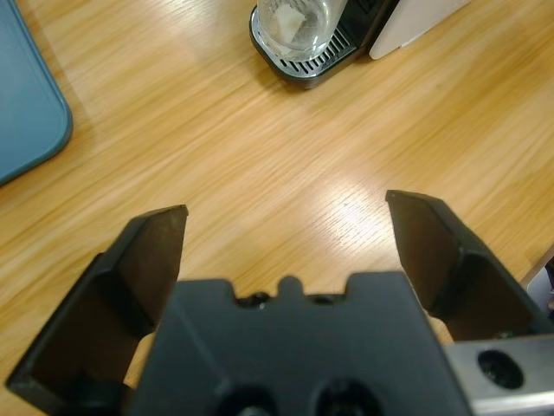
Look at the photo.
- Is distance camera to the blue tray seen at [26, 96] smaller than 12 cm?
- no
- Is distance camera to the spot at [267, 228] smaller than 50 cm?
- yes
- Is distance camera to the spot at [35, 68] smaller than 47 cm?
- yes
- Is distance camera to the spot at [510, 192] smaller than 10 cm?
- no
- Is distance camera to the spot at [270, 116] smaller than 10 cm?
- no
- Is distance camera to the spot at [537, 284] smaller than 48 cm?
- yes
